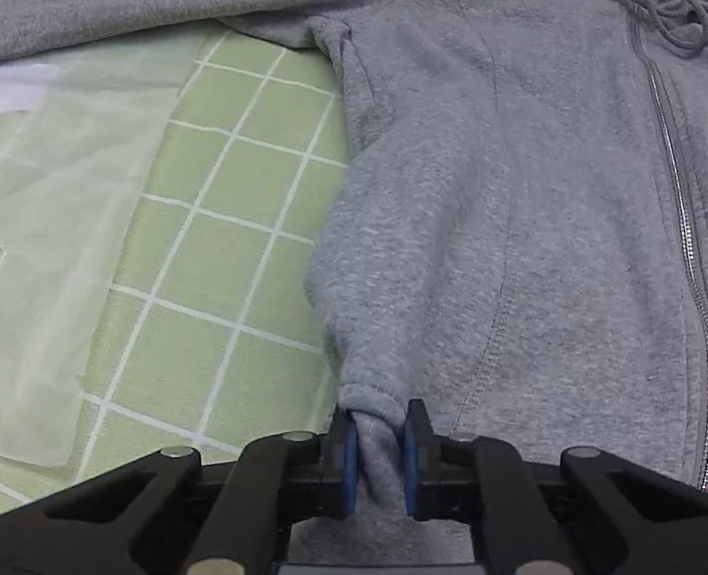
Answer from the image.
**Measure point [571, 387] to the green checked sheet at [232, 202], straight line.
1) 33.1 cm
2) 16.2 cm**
2) 16.2 cm

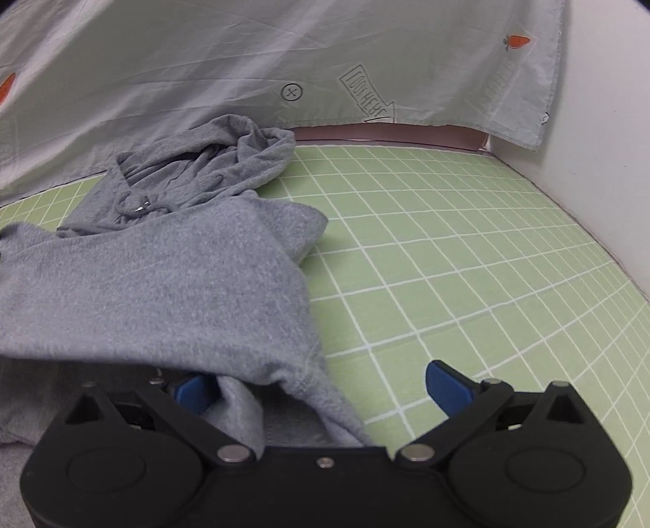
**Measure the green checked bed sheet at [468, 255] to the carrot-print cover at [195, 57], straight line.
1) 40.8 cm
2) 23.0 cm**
1) 40.8 cm

